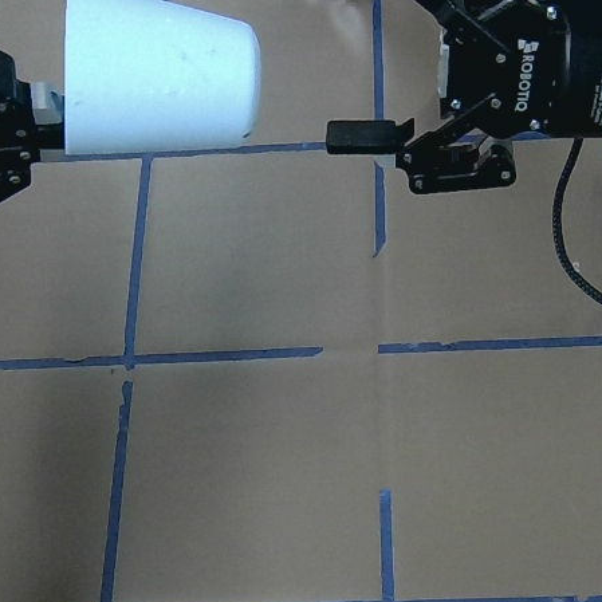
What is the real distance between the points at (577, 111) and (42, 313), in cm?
63.2
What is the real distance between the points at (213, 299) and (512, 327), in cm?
29.0
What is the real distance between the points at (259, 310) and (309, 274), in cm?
6.2
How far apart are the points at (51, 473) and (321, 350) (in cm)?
27.1
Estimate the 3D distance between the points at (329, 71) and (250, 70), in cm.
63.4
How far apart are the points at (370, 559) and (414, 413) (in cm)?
14.0
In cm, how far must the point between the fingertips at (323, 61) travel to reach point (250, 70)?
6.6
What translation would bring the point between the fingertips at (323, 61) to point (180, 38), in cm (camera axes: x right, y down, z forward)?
-6.1, 1.0, -6.2
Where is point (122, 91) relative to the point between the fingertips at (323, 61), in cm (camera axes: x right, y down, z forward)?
-8.6, 3.5, -6.6
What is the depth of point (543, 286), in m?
0.900
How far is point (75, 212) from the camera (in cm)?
96.9
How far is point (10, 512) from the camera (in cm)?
83.5
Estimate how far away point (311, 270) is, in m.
0.925
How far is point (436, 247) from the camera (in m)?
0.926
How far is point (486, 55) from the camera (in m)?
0.451
